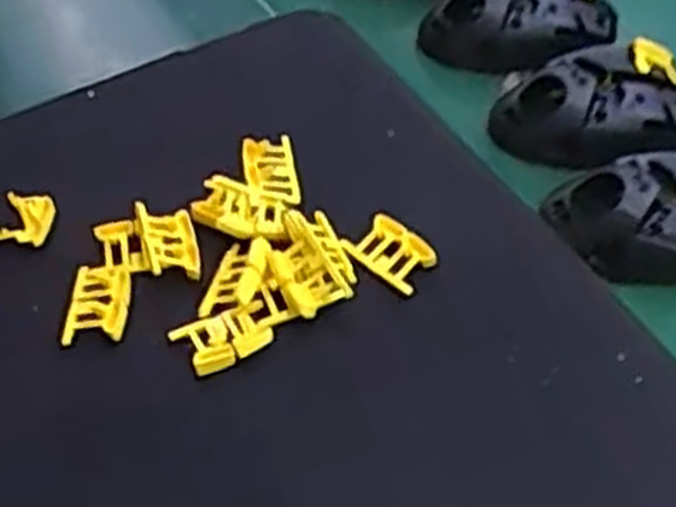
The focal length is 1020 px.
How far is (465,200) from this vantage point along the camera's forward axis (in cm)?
53.2

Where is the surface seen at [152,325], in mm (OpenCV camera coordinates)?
(-84, 33, 466)

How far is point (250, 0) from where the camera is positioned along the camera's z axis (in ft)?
2.347

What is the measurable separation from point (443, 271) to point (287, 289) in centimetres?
7.8

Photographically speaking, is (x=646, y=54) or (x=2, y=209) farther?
(x=646, y=54)

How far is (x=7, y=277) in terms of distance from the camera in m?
0.480

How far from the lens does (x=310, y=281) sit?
1.530 ft

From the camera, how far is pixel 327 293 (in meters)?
0.468

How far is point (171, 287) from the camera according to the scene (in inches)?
18.86

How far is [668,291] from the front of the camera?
50.3 centimetres

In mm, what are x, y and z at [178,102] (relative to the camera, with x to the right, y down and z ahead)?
(-88, -83, 557)

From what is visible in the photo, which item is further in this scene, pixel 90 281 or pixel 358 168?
pixel 358 168

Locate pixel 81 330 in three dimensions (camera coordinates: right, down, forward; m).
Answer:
(-0.115, 0.034, 0.459)

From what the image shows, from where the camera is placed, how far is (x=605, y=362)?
0.455 m

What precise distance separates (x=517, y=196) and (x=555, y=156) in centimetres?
3.7

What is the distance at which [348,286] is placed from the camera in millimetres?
472

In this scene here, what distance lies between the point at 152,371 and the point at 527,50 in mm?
298

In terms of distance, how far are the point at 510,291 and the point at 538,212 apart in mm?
61

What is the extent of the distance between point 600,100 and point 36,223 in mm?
299

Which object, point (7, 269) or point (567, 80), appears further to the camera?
point (567, 80)

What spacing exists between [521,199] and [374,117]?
90 millimetres
